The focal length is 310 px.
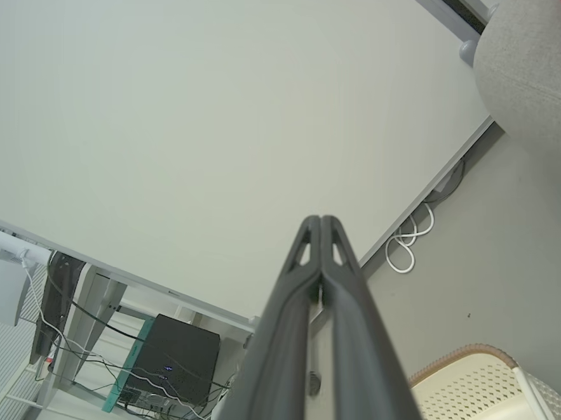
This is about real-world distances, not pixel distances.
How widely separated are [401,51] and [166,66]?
47.8 cm

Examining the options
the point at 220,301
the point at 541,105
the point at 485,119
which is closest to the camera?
the point at 541,105

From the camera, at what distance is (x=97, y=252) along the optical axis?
924mm

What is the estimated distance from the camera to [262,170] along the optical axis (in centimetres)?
76.3

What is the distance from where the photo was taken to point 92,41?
640 millimetres

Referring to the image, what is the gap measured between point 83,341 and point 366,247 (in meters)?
1.10

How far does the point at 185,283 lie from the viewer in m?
0.97

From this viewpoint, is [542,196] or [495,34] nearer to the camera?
[495,34]

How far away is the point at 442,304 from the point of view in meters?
0.65

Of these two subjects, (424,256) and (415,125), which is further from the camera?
(424,256)

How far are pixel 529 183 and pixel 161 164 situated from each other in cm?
81.6

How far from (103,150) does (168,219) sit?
216 mm

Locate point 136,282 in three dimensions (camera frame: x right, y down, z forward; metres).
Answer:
(-0.422, 0.215, 0.977)

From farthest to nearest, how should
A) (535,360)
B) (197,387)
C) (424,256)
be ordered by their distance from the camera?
(197,387) > (424,256) > (535,360)

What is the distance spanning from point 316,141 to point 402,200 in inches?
10.97

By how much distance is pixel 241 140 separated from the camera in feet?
2.38

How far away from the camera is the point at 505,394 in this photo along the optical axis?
0.42m

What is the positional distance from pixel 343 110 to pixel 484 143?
1.311ft

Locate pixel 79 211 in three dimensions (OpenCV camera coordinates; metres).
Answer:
(-0.508, 0.004, 0.854)

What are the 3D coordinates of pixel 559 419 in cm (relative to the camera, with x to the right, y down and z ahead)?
(28.7, 21.9, 27.4)

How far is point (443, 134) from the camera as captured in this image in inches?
27.04

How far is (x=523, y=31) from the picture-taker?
0.900 feet

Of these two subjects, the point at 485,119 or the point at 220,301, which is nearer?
the point at 485,119
